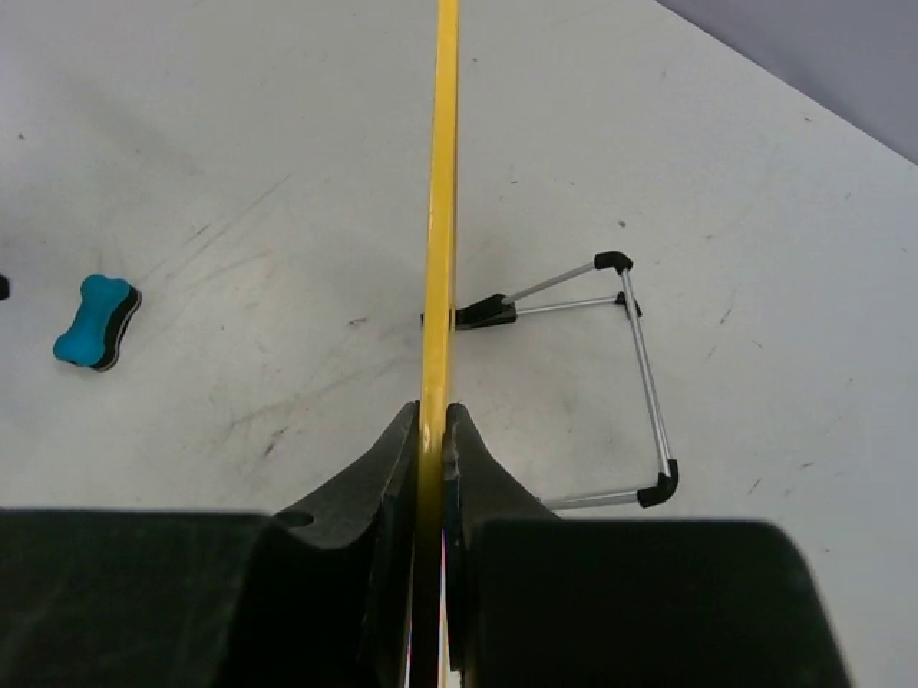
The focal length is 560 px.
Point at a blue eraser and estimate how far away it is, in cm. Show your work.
Location: (91, 344)
Opposite edges: (80, 366), (115, 278)
Apparent size = √((115 - 80)² + (366 - 278)²) = 95 px
True size ≈ 7.1 cm
Depth = focal length × true size / apparent size = 560 × 7.1 / 95 = 41.9 cm
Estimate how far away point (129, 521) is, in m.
0.035
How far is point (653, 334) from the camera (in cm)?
44.4
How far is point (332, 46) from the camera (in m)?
0.518
